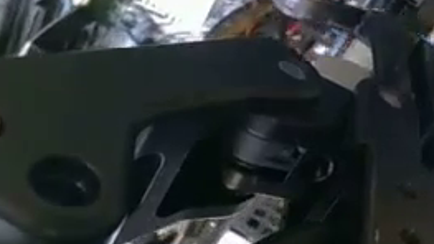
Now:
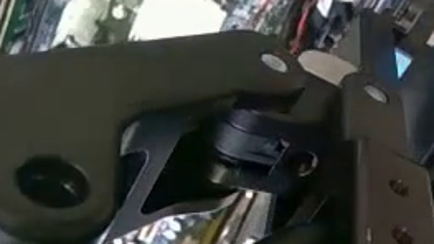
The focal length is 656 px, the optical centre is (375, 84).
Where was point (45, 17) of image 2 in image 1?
out of view
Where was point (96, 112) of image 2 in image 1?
on the gripper
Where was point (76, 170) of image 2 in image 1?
on the gripper
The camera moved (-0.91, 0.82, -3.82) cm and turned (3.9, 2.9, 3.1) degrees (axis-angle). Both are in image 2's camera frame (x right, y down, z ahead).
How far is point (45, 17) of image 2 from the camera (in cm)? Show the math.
Same point in image 1: out of view, so can't triangulate
Estimated depth ≈ 38.7 cm
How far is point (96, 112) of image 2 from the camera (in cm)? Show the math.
Same point in image 1: it moves with the camera, so can't triangulate
Estimated depth ≈ 8.1 cm
